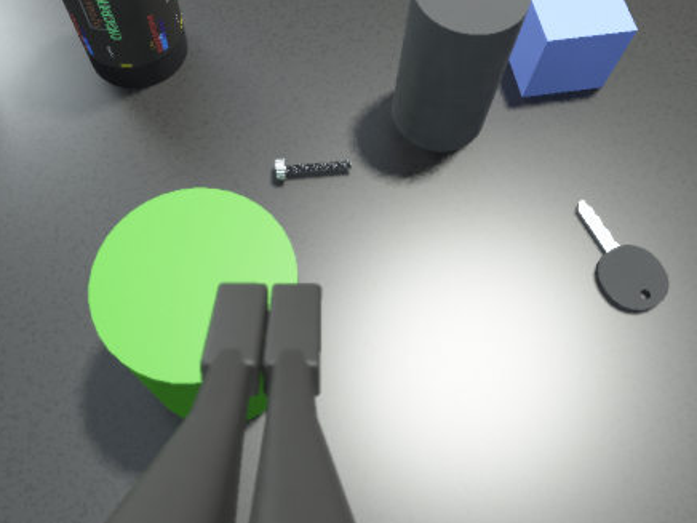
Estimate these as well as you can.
The key @ (625, 269) sits 27.9 cm from the camera.
The scene depth at the bolt @ (307, 167) is 28.8 cm.
The cube @ (571, 31) is at a depth of 28.0 cm.
The estimated depth of the cylinder @ (178, 283) from the camera is 19.9 cm.
Looking through the camera, point (467, 501) is about 24.7 cm away.
